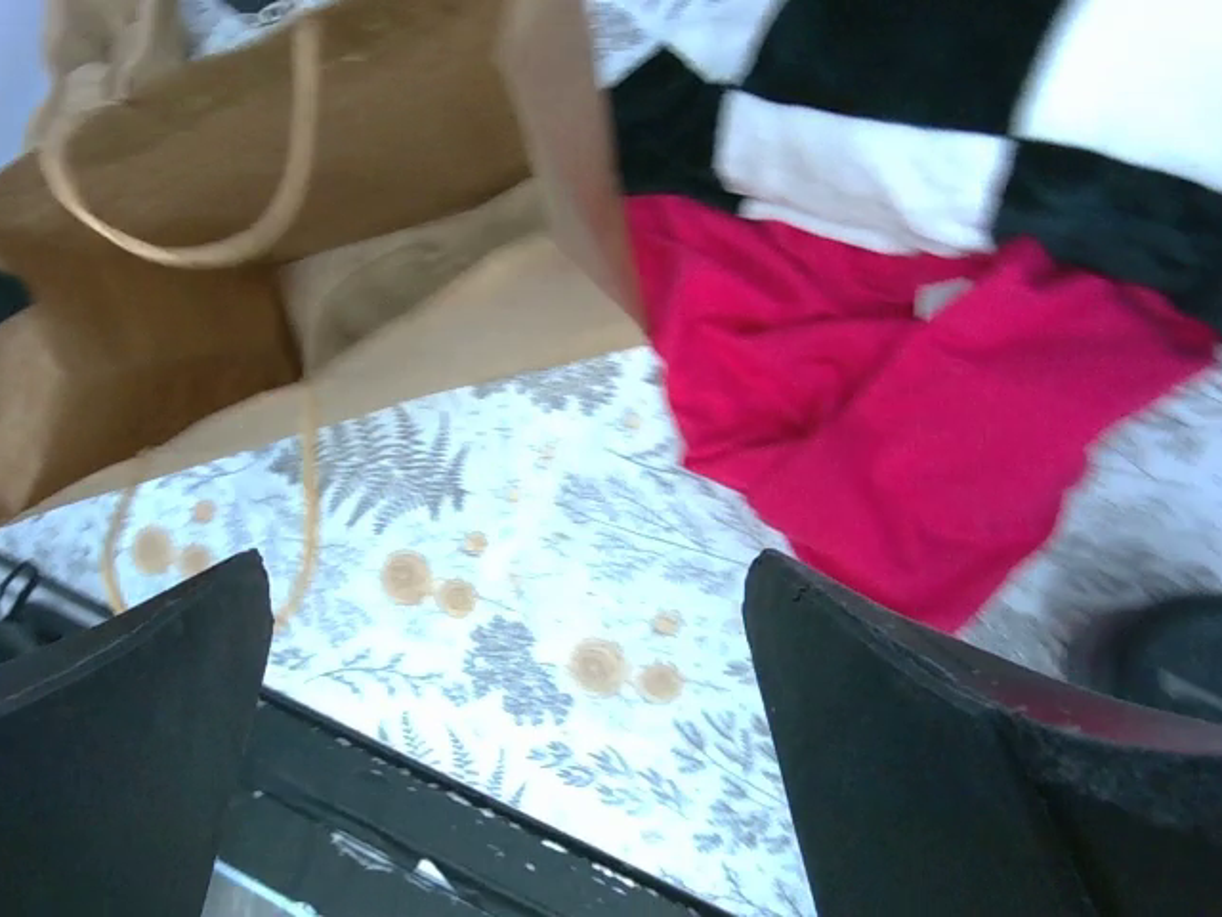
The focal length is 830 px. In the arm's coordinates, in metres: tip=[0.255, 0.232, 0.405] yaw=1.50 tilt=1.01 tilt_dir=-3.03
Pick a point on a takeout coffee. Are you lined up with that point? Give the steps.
Takeout coffee: pixel (1219, 660)
Going straight down, the gripper lands at: (687, 563)
Gap right in the picture: about 0.235 m
Gap up in the picture: about -0.043 m
Picture right, in the arm's axes = (cos(yaw), sin(yaw)) = (cos(1.50), sin(1.50)) = (0.071, 0.997)
Picture up, in the arm's axes = (-sin(yaw), cos(yaw)) = (-0.997, 0.071)
Move = gap right * picture right + gap up * picture up = 0.235 * (0.071, 0.997) + (-0.043) * (-0.997, 0.071) = (0.060, 0.231) m
New position = tip + move = (0.255, 0.232) + (0.060, 0.231) = (0.315, 0.463) m
Distance to move = sqrt(0.060^2 + 0.231^2) = 0.239 m
Lined up (within 0.02 m)? 0.239 >= 0.02, so no
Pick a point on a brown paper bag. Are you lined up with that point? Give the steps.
Brown paper bag: pixel (130, 363)
Going straight down, the gripper lands at: (687, 563)
Gap right in the picture: about -0.255 m
Gap up in the picture: about 0.100 m
Picture right, in the arm's axes = (cos(yaw), sin(yaw)) = (cos(1.50), sin(1.50)) = (0.071, 0.997)
Picture up, in the arm's axes = (-sin(yaw), cos(yaw)) = (-0.997, 0.071)
Move = gap right * picture right + gap up * picture up = -0.255 * (0.071, 0.997) + 0.100 * (-0.997, 0.071) = (-0.118, -0.247) m
New position = tip + move = (0.255, 0.232) + (-0.118, -0.247) = (0.137, -0.015) m
Distance to move = sqrt((-0.118)^2 + (-0.247)^2) = 0.274 m
Lined up (within 0.02 m)? 0.274 >= 0.02, so no
